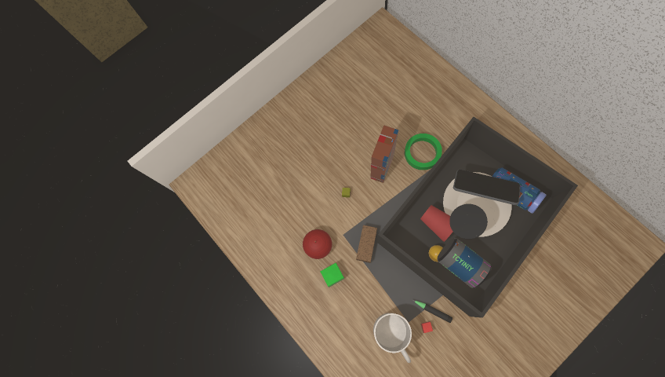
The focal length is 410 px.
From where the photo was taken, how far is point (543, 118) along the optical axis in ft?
3.78

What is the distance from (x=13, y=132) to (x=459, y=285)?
2.41 metres

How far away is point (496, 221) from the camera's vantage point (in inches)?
42.57

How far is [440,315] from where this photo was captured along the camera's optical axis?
1024mm

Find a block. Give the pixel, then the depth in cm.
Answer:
[332,275], 104.6 cm

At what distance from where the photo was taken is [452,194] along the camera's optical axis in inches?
43.71

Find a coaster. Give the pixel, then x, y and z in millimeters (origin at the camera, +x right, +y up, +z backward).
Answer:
(468,221), at (339, -83, -1009)

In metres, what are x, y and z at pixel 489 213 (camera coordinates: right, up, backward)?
(0.425, -0.067, -1.095)

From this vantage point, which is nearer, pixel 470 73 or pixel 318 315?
pixel 318 315

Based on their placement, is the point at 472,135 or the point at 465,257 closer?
the point at 465,257

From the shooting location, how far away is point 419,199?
1.12 m

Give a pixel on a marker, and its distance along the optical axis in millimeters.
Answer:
(434,311), 1027 millimeters

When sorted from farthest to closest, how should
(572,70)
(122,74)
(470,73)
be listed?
(122,74) > (470,73) > (572,70)

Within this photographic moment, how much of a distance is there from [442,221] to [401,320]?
0.908 ft

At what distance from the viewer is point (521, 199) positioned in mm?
1023

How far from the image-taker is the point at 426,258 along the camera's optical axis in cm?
107.9

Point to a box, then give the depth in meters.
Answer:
[383,153], 0.987 meters

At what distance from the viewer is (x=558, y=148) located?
118.9 cm

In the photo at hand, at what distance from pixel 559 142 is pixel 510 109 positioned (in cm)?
16.9

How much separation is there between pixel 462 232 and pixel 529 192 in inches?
7.81

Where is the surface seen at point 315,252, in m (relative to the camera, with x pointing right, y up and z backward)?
(-0.043, -0.165, -1.044)
